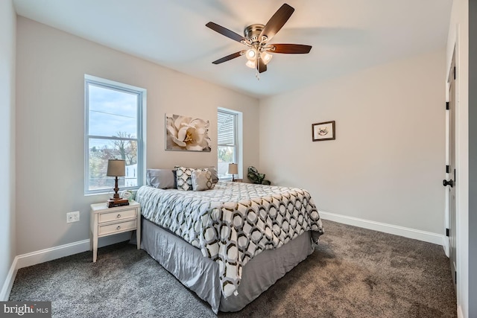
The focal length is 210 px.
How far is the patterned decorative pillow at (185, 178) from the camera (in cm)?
286.1
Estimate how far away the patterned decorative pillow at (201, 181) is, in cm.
277.5
